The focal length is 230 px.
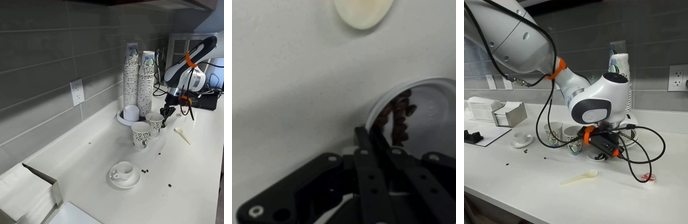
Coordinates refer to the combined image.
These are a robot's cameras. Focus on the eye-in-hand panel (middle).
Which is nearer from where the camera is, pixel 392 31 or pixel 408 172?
pixel 408 172

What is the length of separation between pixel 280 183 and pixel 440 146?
6.38 inches

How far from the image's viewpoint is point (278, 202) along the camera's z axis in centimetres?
8.7

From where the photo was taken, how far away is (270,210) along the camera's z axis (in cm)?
8.3

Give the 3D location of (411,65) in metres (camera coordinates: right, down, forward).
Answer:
(0.047, -0.033, 0.166)

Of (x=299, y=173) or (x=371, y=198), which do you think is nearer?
(x=371, y=198)

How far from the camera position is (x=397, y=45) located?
0.155 metres

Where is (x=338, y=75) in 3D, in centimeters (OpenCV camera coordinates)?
(-0.4, -2.4, 15.2)

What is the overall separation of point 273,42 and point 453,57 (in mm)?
129

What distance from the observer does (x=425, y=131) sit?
201 mm

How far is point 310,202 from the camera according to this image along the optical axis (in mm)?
103

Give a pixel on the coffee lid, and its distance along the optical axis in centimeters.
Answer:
(438, 124), 20.1 centimeters

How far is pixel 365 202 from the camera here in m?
0.081

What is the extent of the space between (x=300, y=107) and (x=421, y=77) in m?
0.092

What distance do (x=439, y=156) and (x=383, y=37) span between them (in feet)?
0.261

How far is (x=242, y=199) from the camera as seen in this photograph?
174 mm

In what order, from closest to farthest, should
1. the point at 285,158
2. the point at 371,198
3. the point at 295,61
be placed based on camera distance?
1. the point at 371,198
2. the point at 295,61
3. the point at 285,158

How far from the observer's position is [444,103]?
0.632 ft
